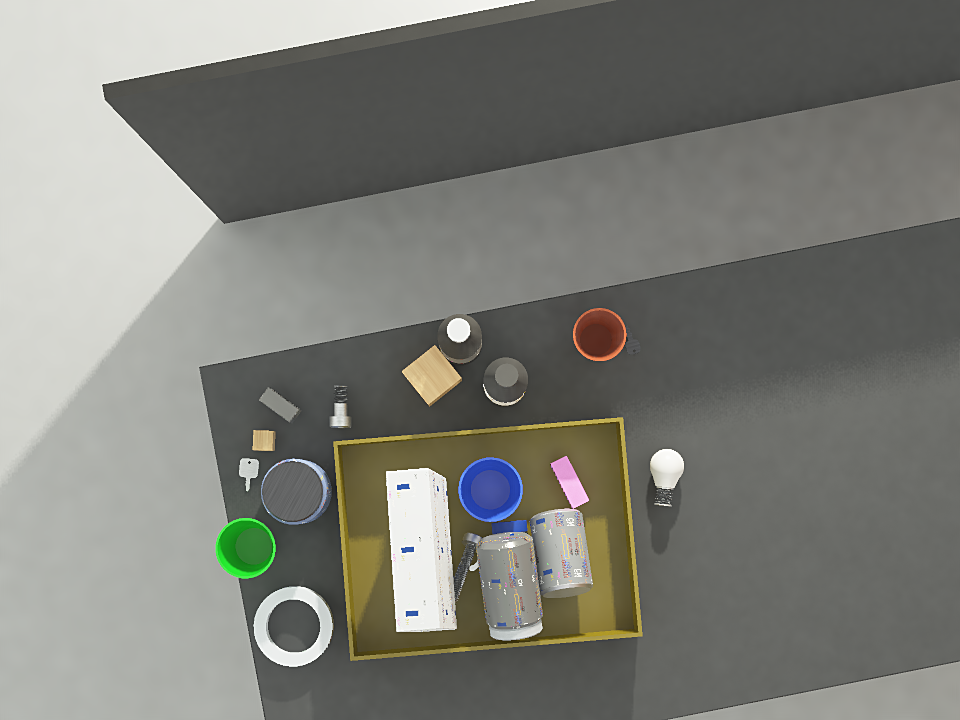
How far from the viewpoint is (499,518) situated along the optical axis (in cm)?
249.4

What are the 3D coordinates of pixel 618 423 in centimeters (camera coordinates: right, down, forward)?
(19.2, 8.8, 253.9)

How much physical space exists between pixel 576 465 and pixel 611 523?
3.75 inches

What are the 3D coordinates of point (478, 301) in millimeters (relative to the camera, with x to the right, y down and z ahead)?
(-3, -107, 3350)

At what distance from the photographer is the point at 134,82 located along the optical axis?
2.305 meters

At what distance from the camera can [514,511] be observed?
2580 mm

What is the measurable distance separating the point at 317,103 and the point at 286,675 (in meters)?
0.802

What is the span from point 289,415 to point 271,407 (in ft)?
0.091

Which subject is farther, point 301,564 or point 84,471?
point 84,471

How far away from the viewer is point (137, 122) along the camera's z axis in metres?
2.456

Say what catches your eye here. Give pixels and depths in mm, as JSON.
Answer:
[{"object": "cube", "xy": [263, 440], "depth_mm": 2563}]

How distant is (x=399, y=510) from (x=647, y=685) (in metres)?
0.468

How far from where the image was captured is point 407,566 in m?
2.363

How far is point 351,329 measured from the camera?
3.346m

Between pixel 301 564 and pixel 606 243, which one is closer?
pixel 301 564

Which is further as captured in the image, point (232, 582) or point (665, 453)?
point (232, 582)

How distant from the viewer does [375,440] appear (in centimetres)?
251.5

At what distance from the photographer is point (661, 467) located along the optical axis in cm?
254.1
